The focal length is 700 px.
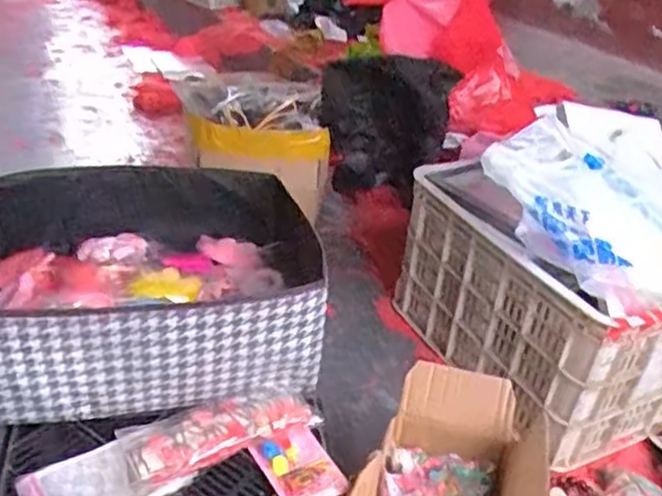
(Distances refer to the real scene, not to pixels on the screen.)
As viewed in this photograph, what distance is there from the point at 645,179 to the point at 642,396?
1.128ft

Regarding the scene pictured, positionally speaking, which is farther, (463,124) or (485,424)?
(463,124)

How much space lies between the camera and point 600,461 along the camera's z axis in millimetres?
1141

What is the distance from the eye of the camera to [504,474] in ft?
2.766

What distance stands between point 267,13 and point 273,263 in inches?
62.74

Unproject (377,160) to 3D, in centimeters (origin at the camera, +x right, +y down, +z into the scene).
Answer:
(11.2, -20.9, 165.6)

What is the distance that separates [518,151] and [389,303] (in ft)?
1.486

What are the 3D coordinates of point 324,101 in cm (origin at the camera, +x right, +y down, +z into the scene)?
(-1.3, -31.4, 149.3)

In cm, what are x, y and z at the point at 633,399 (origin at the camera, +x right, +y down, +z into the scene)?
(47.6, 23.9, 108.6)

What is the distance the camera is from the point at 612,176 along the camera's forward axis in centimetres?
108.2

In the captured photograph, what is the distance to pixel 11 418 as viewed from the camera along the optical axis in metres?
0.812

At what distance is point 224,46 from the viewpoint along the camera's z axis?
2606 millimetres

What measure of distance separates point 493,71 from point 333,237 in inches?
22.07

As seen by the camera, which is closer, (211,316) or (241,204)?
(211,316)

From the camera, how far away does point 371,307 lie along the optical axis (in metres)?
1.372

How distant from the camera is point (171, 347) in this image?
788 millimetres

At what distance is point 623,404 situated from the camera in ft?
3.537

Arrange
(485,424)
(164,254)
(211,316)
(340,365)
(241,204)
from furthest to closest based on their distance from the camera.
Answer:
(340,365), (241,204), (164,254), (485,424), (211,316)

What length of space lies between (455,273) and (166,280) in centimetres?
51.5

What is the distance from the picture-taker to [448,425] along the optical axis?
2.948 feet

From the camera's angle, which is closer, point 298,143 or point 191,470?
point 191,470

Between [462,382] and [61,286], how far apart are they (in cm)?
53.7

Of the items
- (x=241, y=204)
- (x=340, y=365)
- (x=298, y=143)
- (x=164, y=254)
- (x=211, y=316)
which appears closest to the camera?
(x=211, y=316)
